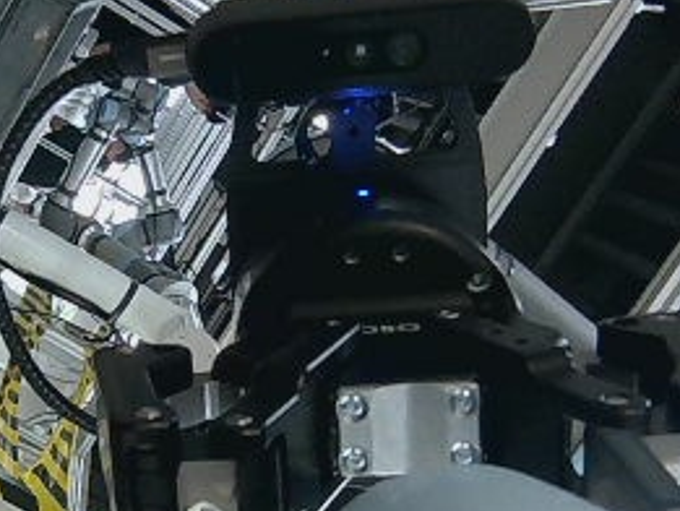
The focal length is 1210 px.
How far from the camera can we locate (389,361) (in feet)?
0.885

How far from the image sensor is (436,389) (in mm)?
256

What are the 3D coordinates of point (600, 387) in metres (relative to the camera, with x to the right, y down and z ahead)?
(0.051, 0.026, 0.249)

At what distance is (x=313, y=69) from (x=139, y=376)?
0.094 m

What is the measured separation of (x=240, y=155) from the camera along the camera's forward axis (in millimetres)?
335

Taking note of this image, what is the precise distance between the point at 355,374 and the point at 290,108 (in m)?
0.103

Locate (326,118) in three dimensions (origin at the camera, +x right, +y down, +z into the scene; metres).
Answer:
(-0.004, -0.036, 0.329)

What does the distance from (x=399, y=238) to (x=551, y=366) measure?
0.193 ft

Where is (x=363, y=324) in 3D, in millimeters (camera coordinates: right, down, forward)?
(6, 17, 301)

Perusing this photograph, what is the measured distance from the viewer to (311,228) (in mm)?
309

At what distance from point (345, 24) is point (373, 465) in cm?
11.5

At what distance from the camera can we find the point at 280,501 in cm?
23.8

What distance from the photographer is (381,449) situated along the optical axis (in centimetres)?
25.5

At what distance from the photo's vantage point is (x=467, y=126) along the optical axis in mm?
326

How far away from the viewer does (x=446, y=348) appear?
0.883 feet

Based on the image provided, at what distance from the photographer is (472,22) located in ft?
1.033
